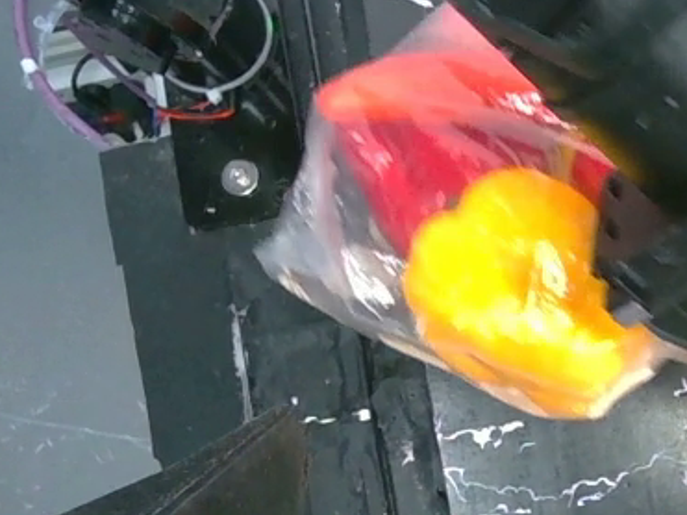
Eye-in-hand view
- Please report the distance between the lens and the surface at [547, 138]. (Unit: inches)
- 10.9 inches
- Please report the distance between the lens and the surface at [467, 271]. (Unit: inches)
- 10.3 inches
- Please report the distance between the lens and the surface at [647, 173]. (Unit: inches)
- 7.7 inches
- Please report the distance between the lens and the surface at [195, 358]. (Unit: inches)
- 17.8 inches
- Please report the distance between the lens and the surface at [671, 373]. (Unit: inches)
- 15.1 inches
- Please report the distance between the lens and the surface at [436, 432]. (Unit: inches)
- 16.3 inches
